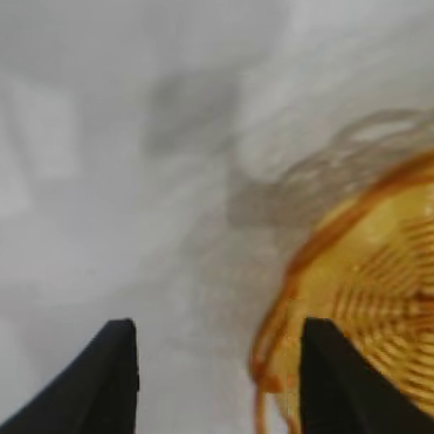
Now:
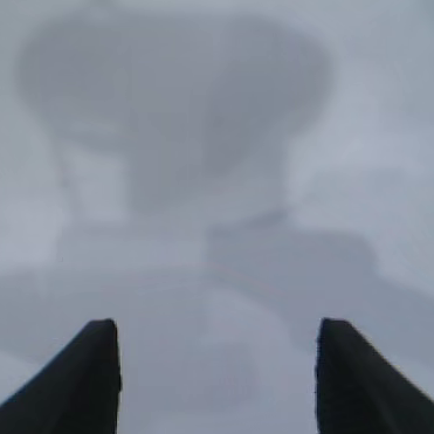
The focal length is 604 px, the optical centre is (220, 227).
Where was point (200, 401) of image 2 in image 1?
out of view
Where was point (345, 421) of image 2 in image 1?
on the gripper
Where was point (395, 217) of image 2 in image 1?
[203, 397]
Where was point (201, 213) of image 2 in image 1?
out of view
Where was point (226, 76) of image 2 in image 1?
[29, 338]
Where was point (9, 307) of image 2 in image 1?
out of view
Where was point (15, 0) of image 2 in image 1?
out of view
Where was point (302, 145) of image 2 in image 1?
hidden
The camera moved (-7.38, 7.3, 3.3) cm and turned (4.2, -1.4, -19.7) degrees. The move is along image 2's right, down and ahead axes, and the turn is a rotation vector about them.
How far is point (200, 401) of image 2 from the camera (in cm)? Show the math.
Same point in image 1: out of view, so can't triangulate
Estimated depth ≈ 19.3 cm
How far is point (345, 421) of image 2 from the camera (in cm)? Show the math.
Same point in image 1: it moves with the camera, so can't triangulate
Estimated depth ≈ 10.3 cm
